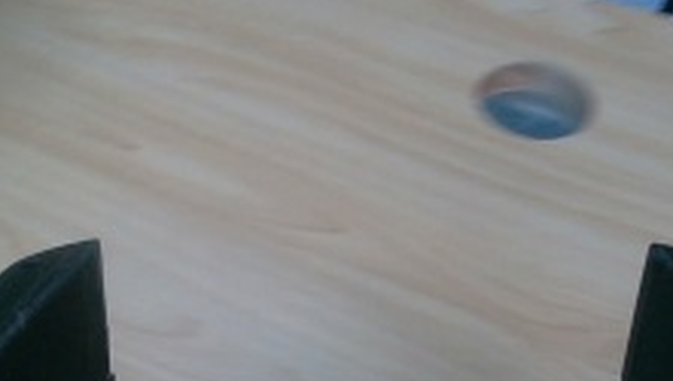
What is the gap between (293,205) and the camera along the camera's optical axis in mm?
261

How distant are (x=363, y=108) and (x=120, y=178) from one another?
10.9cm

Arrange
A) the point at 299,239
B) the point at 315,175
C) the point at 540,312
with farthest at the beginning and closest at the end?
the point at 315,175
the point at 299,239
the point at 540,312

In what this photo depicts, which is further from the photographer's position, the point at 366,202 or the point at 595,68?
the point at 595,68

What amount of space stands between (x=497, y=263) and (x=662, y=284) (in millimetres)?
153

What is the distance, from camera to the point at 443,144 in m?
0.281

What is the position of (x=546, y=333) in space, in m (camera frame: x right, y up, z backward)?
(0.071, -0.049, -0.225)

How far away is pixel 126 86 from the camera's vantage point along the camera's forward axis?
0.307 m

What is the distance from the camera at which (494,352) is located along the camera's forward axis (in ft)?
0.723

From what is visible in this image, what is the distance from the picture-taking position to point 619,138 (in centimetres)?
28.3

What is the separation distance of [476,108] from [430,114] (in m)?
0.020

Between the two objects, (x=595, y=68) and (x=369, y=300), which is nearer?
(x=369, y=300)

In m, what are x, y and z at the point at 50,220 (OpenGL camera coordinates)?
(-0.114, -0.012, -0.256)

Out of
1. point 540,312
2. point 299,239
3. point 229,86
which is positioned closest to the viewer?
point 540,312

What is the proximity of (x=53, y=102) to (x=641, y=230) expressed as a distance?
0.254 m

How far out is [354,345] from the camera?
0.727ft

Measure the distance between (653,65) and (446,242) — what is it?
142 mm

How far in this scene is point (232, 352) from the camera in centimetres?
22.0

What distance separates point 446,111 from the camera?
295 millimetres

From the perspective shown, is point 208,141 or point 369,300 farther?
point 208,141

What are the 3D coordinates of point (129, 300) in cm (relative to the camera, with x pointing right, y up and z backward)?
(-7.5, -4.0, -23.3)

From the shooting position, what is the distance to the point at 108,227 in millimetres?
254

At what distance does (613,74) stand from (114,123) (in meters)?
0.224
